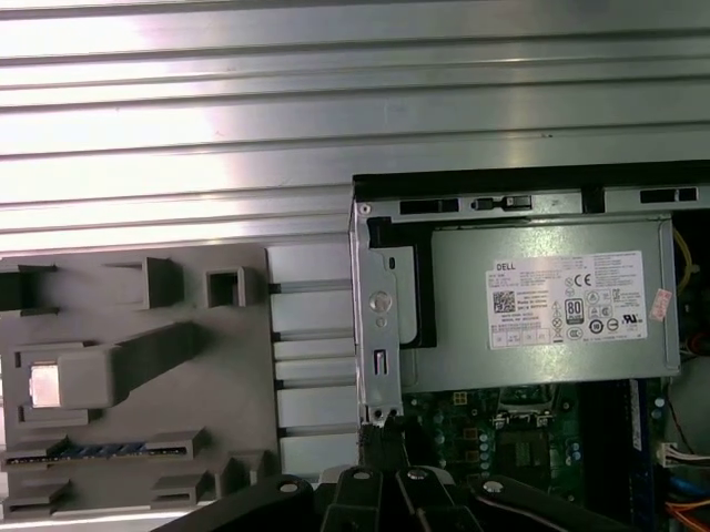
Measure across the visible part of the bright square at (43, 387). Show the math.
True span ~ 3.5 cm
Endpoints: (42, 363), (45, 407)
Apparent span = sqrt((45 - 42)**2 + (407 - 363)**2) = 44 px
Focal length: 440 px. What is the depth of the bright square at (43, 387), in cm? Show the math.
Depth = focal length * true span / apparent span = 440 * 3.5 / 44 = 35.0 cm
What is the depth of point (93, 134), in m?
0.364
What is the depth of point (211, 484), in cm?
35.3
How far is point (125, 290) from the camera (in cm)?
35.6
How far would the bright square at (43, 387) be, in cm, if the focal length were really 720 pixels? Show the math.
Depth = focal length * true span / apparent span = 720 * 3.5 / 44 = 57.3 cm
